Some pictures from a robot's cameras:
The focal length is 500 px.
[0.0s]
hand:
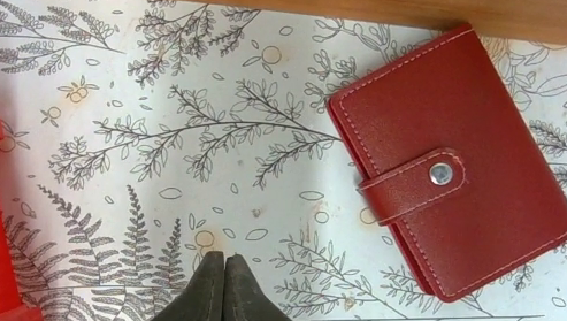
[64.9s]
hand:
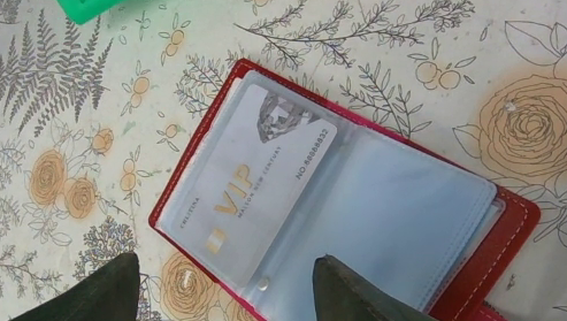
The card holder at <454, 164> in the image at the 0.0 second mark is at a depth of 22.2 cm.
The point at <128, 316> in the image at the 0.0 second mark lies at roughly 22.3 cm from the camera.
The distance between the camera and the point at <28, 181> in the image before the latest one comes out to 22.6 cm.
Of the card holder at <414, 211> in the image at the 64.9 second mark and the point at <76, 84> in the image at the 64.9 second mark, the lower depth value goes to the card holder at <414, 211> in the image at the 64.9 second mark.
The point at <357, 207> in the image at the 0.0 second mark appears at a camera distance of 24.1 cm.
